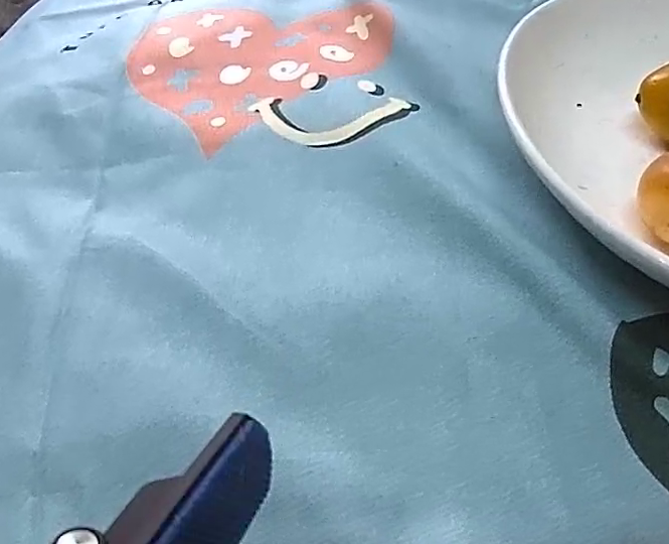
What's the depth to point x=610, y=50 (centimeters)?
28.8 cm
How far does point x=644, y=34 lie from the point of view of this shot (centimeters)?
29.6 cm
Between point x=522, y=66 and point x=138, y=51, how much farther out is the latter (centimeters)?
8.2 cm
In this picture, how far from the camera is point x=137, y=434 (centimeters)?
19.3 cm
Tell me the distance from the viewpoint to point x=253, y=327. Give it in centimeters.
21.4 cm
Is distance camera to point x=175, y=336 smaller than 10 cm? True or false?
false
